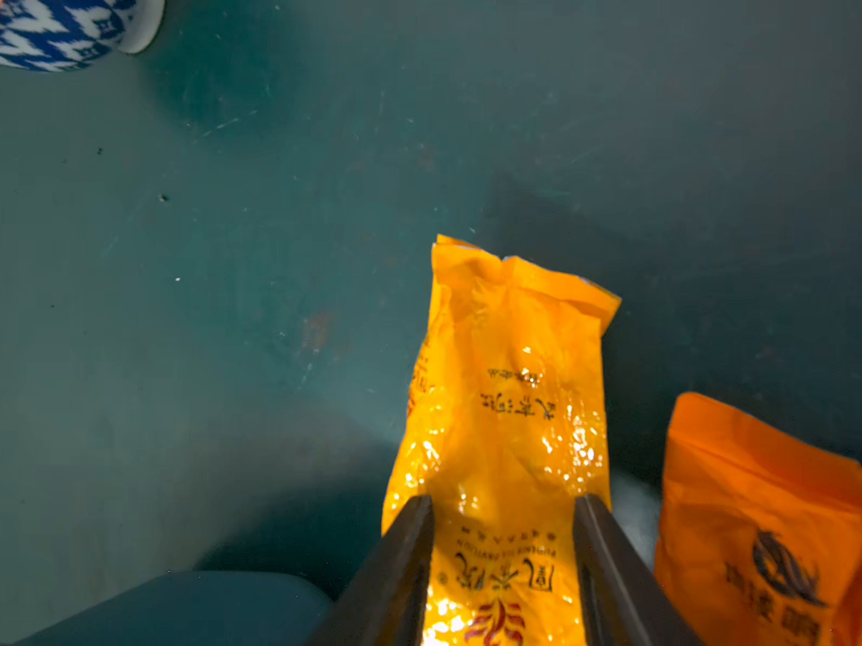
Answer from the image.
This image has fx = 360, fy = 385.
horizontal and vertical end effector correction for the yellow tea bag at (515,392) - right: 0.7 cm and up: 3.3 cm
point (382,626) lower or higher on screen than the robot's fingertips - lower
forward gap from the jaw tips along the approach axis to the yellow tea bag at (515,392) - 1.0 cm
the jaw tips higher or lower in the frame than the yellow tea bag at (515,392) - lower
